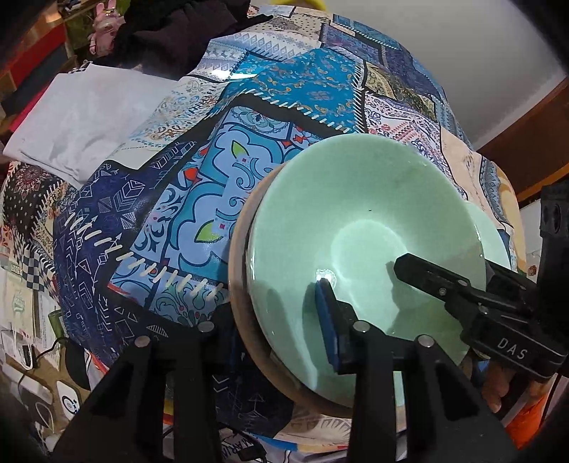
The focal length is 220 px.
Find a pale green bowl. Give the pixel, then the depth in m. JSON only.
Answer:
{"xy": [355, 221], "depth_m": 0.143}

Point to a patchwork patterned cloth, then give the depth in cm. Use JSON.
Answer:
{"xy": [199, 185], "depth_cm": 13.8}

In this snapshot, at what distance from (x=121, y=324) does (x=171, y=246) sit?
0.060 metres

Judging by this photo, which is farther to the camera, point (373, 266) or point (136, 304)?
point (373, 266)

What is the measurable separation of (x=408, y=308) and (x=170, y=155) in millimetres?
228

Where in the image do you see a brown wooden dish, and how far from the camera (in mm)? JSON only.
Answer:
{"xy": [245, 321], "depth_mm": 84}

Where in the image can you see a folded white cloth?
(81, 118)

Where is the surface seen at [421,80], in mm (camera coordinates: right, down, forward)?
(402, -439, 434)

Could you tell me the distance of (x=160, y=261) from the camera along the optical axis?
123mm

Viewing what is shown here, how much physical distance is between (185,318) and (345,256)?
106mm

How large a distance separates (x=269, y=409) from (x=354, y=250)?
115 mm

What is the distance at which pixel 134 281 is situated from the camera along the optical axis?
0.362 ft

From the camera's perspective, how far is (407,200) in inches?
5.30

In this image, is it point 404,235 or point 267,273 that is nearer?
point 267,273

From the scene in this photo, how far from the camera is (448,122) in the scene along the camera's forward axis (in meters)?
0.411

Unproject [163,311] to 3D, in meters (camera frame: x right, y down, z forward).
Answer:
(-0.072, 0.048, 0.109)

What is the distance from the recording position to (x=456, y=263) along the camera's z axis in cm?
11.8

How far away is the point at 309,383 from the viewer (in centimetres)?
7.4

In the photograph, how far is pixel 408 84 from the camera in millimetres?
413

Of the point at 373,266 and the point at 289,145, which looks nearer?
the point at 373,266

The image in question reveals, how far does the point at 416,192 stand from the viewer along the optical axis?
0.129 m
